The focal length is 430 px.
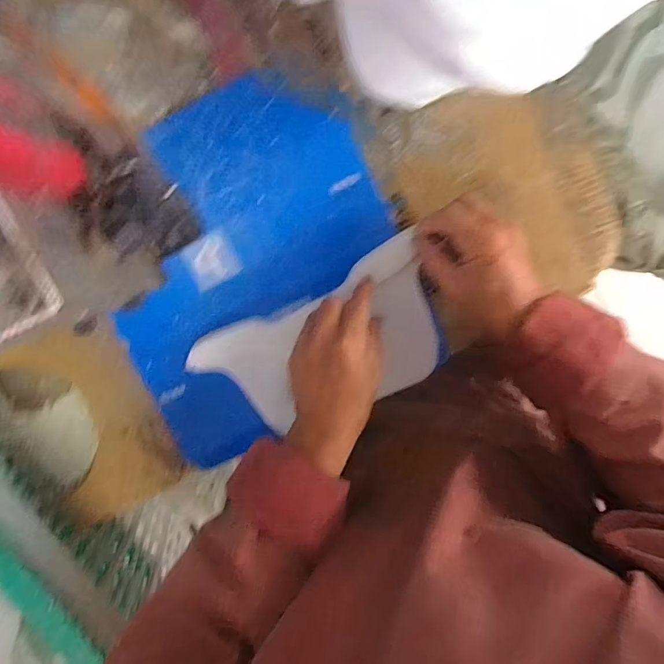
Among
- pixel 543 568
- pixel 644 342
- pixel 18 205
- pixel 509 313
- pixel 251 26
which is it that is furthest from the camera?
pixel 644 342

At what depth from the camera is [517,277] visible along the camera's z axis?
332 mm

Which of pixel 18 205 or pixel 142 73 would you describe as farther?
pixel 142 73

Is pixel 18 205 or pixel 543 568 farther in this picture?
pixel 543 568

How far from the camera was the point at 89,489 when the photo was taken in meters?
0.475

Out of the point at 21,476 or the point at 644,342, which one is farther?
the point at 644,342

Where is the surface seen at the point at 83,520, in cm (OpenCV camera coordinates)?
(-28.7, 21.7, 49.1)

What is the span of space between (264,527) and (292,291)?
21.7 cm

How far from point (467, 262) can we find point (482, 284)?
2.2 cm

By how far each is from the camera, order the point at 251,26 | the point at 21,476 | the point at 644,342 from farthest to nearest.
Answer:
the point at 644,342 > the point at 21,476 > the point at 251,26

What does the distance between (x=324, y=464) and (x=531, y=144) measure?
34.9 cm

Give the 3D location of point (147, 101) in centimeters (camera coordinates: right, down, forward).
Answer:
(-17.2, -21.5, 39.6)

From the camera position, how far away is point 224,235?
1.361 ft

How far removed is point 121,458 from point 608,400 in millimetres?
467

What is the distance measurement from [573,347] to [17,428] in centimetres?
55.8

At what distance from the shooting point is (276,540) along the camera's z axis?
1.070ft

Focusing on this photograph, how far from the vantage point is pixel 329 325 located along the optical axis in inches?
14.31

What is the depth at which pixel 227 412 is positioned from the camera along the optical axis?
0.447m

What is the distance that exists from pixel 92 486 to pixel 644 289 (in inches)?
53.12

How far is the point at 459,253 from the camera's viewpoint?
347 millimetres

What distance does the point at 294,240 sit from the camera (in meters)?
0.419

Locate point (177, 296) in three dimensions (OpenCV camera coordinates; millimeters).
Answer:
(-156, -36, 428)

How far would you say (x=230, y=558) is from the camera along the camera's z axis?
1.079 ft
